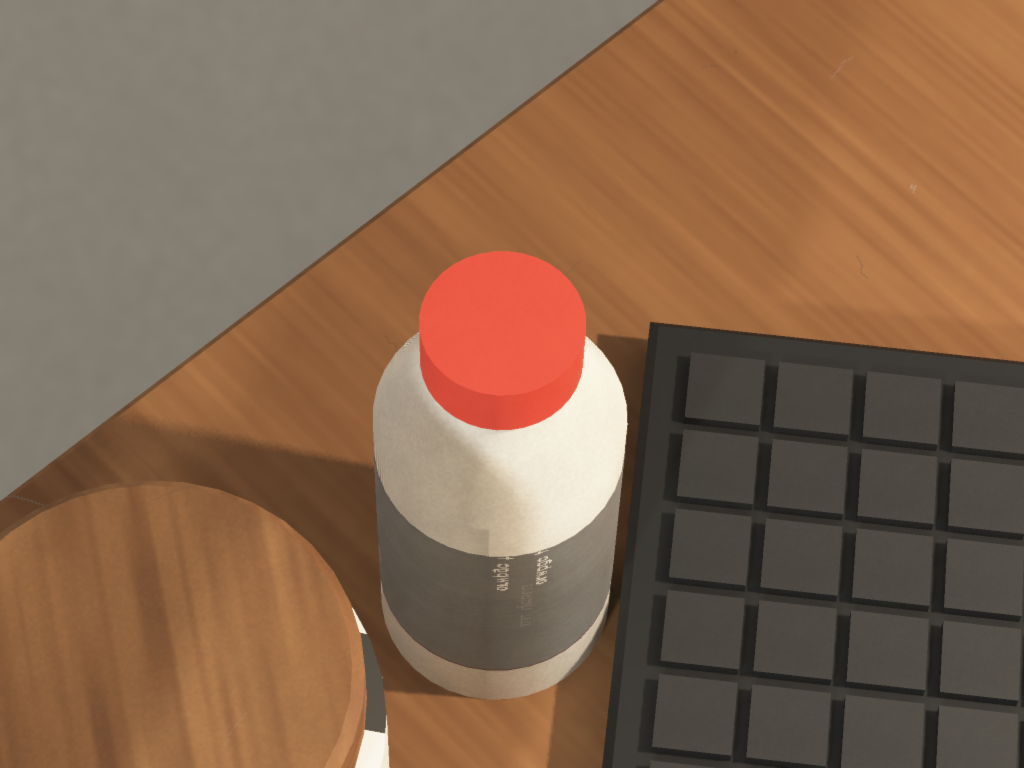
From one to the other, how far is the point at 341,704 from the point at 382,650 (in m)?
0.150

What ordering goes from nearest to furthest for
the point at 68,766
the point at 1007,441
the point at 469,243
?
the point at 68,766, the point at 1007,441, the point at 469,243

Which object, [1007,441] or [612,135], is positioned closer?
[1007,441]

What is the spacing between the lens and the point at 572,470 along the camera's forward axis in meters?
0.559

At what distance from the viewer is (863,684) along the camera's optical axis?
61.5 cm

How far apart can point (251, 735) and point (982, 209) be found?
274 mm

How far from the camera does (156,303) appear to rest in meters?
1.485

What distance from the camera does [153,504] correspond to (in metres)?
0.502

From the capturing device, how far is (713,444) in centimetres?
64.1

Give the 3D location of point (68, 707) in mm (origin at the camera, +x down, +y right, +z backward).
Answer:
(52, -71, -484)

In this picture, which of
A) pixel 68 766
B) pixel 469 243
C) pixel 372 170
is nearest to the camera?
pixel 68 766

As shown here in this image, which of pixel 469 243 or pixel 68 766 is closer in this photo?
pixel 68 766

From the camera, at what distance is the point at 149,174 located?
1.521 m

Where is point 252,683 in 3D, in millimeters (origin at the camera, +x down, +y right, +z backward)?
(48, -42, -486)

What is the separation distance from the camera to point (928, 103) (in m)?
0.705

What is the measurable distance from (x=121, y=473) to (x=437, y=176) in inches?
4.04

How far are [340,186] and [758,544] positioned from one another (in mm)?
907

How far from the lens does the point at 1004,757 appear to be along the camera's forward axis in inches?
23.90

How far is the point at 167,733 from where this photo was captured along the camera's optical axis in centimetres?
48.2

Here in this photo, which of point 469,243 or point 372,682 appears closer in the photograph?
point 372,682

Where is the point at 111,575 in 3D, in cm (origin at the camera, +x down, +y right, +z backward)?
(3.1, -6.6, -49.5)

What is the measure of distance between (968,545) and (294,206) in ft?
3.002

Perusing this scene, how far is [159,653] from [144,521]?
24 mm
